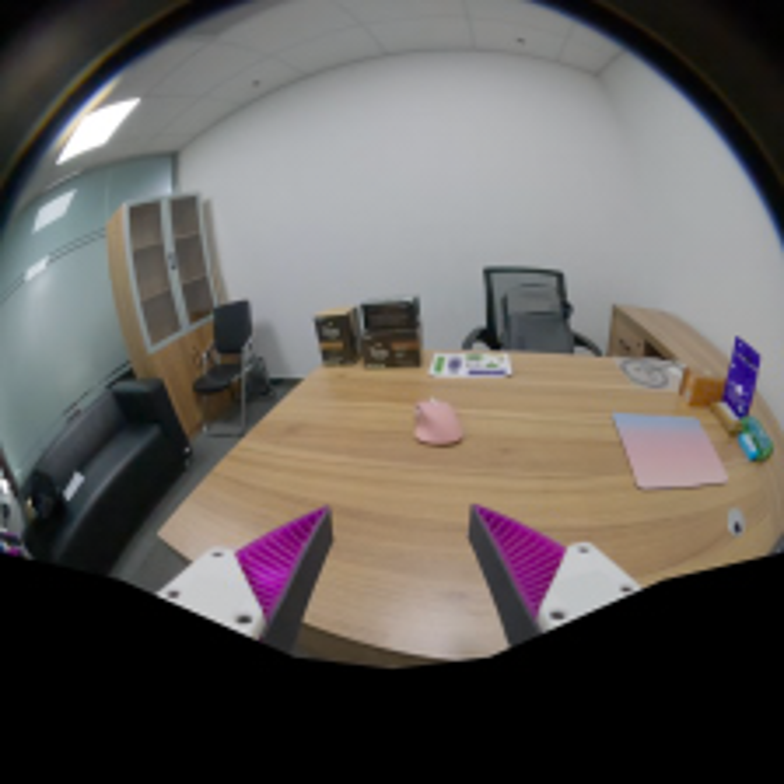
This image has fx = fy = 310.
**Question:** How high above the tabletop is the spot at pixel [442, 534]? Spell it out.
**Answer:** zero centimetres

